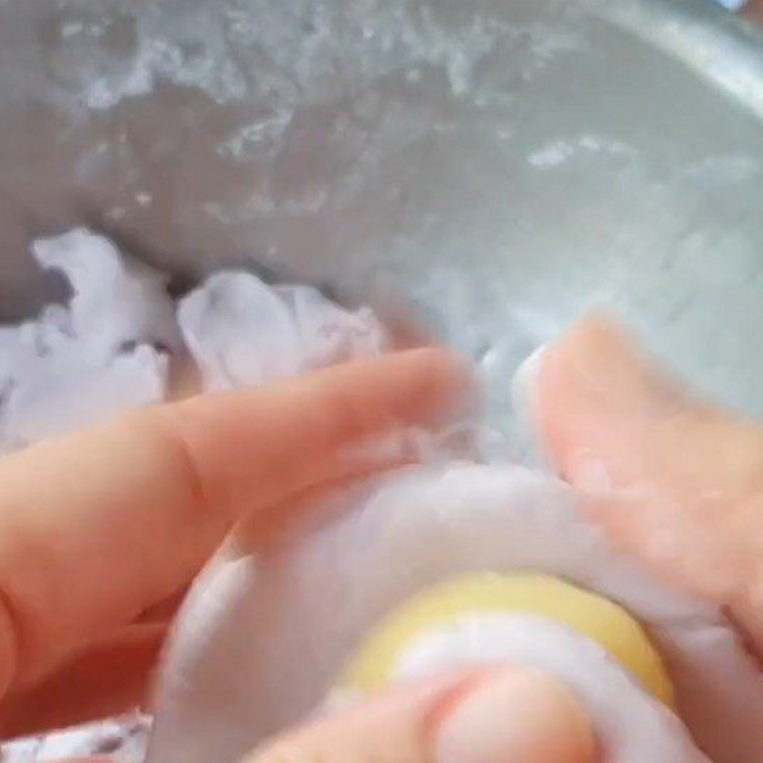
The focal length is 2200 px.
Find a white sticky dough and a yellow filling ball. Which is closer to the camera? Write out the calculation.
White sticky dough: pixel (270, 330), depth ≈ 32.5 cm
Yellow filling ball: pixel (509, 601), depth ≈ 22.7 cm
Comparison: 22.7 < 32.5
Answer: yellow filling ball
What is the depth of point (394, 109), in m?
0.309
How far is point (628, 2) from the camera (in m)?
0.283
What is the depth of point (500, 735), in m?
0.208
